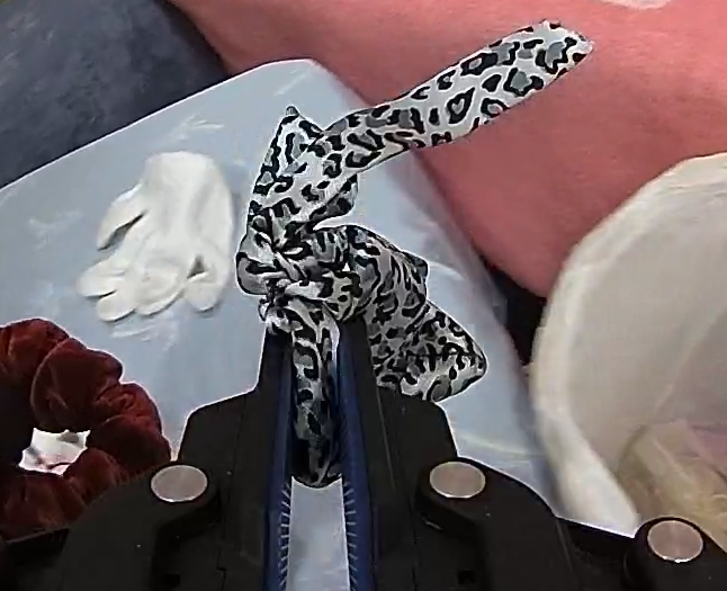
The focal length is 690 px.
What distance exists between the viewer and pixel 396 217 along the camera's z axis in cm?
37.2

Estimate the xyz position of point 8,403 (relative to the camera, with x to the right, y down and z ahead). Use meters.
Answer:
(-0.098, 0.033, 0.176)

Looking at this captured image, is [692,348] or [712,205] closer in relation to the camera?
[712,205]

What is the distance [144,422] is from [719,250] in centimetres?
28.3

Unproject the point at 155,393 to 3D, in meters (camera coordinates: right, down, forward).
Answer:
(-0.103, 0.051, 0.339)

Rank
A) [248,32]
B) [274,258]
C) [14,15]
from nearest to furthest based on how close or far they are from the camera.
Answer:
[274,258]
[248,32]
[14,15]

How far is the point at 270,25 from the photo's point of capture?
573 mm

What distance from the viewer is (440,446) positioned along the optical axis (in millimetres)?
94

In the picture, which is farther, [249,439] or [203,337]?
[203,337]

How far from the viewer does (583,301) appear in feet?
0.921

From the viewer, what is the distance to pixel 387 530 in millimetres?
80

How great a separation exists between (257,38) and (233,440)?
0.585m

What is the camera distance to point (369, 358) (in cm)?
11.3

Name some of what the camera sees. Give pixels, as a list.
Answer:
- leopard-print hair tie (370, 258)

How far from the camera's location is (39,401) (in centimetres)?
18.2

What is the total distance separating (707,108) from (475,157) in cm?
19.2

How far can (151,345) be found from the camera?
36.1cm

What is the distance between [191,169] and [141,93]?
0.443 m
